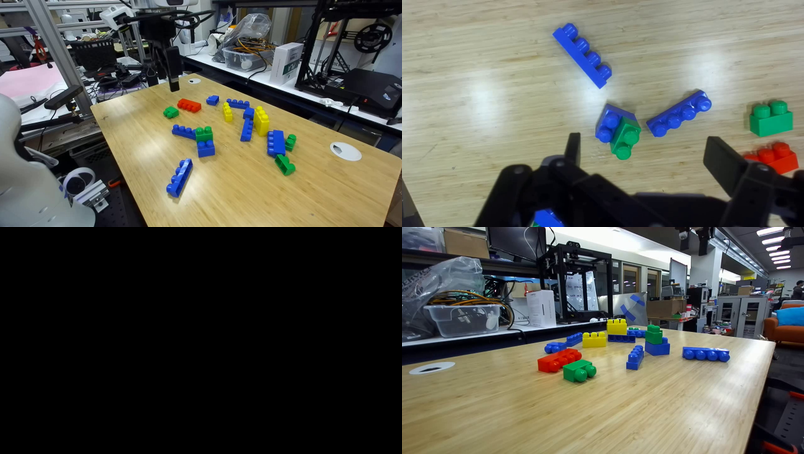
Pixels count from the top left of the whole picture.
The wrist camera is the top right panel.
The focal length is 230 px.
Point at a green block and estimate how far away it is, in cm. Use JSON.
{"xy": [771, 124], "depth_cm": 46.5}
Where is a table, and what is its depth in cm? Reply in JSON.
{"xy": [486, 98], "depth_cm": 46.5}
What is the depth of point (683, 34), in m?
0.434
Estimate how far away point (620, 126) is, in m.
0.431
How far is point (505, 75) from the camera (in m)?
0.450
